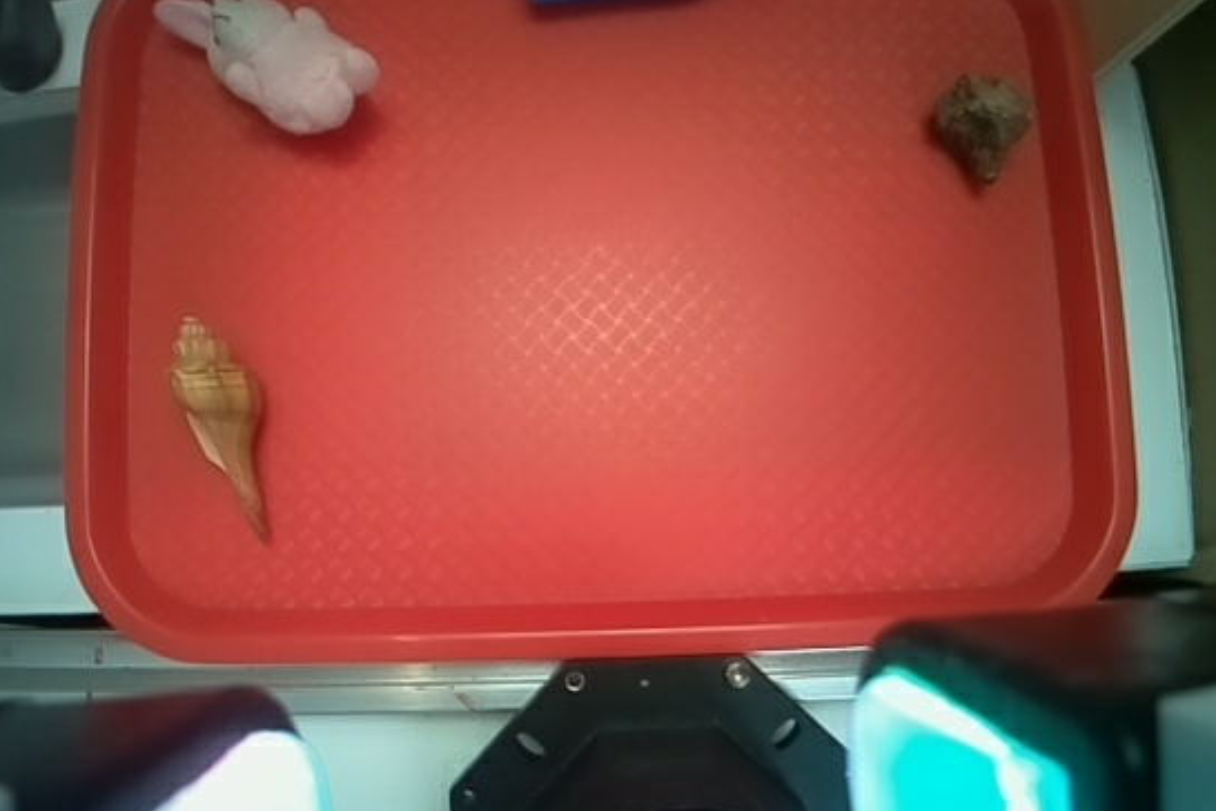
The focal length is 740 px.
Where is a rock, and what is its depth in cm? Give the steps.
Pixel: (987, 123)
Edge pixels: (956, 158), (1004, 81)
Size in the image = √((1004 - 956)² + (158 - 81)²) = 91 px
Real size ≈ 3.4 cm
Depth = focal length × real size / size in the image = 740 × 3.4 / 91 = 27.6 cm
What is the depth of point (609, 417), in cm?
28.9
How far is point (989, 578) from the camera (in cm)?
28.7
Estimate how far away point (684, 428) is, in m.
0.288
